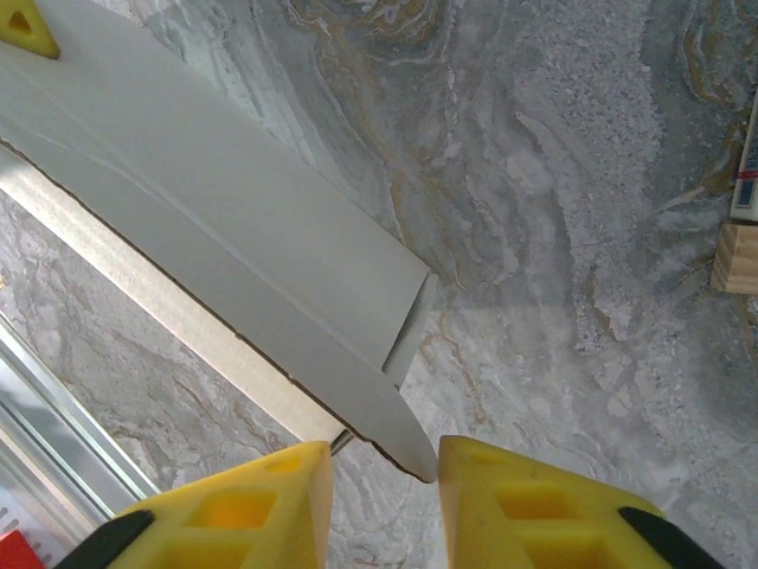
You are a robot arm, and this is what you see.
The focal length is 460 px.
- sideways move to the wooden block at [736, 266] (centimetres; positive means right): 15.3
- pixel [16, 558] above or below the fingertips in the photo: below
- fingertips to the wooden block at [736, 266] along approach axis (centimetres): 11.2
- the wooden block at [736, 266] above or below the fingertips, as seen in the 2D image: above
